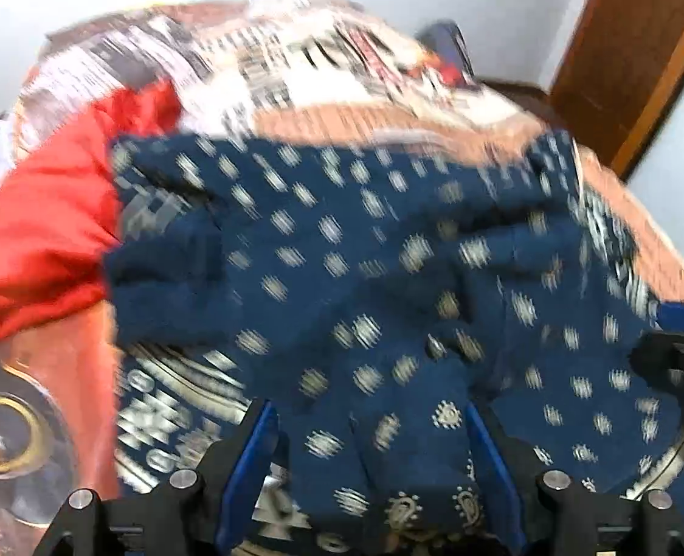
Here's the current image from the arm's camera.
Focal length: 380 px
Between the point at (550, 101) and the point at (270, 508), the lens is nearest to the point at (270, 508).
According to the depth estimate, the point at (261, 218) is 8.9 inches from the camera.
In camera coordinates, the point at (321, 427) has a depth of 5.5 inches.
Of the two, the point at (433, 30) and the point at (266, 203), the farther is the point at (433, 30).
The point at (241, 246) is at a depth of 8.5 inches.
